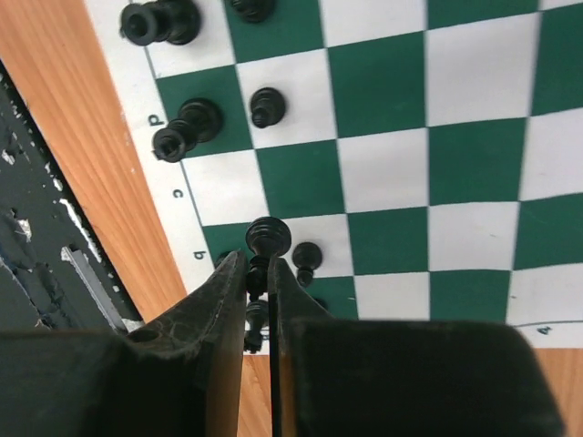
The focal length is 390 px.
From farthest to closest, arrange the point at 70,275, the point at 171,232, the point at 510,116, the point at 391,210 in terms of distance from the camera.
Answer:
the point at 70,275 → the point at 171,232 → the point at 391,210 → the point at 510,116

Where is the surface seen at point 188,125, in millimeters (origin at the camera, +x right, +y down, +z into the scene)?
(-40, -36, 148)

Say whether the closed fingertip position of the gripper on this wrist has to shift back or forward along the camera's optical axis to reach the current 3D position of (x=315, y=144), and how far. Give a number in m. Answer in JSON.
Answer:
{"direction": "forward", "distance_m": 0.023}

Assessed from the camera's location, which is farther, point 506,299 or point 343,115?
point 506,299

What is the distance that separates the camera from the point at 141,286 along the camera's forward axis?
22.8 centimetres

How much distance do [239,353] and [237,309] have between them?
0.02 m

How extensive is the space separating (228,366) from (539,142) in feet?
0.49

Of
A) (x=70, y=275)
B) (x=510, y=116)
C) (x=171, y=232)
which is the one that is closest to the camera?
(x=510, y=116)

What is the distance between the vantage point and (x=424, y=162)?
0.17 meters

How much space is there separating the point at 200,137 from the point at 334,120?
5.7 centimetres

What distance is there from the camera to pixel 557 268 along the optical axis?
7.45 inches

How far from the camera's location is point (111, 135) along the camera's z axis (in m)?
0.18

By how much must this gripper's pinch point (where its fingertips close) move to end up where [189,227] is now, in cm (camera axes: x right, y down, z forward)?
(-4.0, -1.3, 5.3)

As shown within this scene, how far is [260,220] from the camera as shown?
0.16 meters

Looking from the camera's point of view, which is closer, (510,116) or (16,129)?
(510,116)

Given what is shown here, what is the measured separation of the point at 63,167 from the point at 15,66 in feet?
0.16

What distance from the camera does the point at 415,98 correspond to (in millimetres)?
159

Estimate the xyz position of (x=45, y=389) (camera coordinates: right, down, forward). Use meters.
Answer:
(-0.020, 0.014, 0.030)

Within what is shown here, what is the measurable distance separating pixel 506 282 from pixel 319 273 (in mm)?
92

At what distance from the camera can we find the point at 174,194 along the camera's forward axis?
0.633 feet

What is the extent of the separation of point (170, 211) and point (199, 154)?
3.7 centimetres

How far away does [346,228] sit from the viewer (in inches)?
7.54

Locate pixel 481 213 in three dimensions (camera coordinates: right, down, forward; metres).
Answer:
(0.085, -0.002, 0.179)

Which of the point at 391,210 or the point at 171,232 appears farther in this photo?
the point at 171,232

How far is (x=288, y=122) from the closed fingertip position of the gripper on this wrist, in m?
0.06

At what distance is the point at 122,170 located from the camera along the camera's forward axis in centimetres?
19.1

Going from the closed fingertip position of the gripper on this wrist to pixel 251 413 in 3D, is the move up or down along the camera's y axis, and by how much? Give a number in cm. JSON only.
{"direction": "down", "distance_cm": 12.2}
